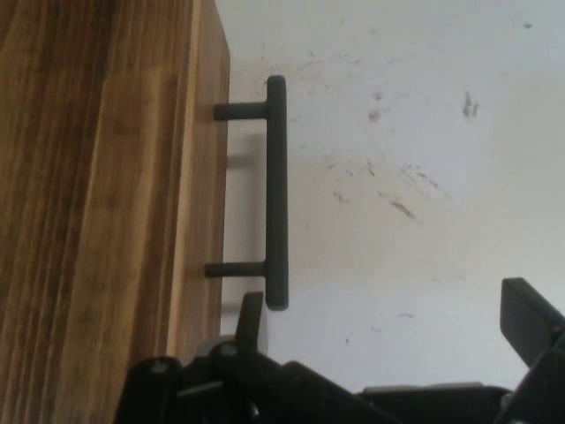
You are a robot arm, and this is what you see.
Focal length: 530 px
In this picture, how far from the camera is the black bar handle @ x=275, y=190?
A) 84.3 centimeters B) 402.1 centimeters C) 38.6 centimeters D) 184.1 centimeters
C
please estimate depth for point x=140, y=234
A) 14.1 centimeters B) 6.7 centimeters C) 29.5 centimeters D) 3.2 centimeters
C
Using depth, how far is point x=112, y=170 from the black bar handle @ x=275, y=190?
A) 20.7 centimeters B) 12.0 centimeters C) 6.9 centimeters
B
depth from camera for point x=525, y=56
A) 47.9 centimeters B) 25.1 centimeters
A
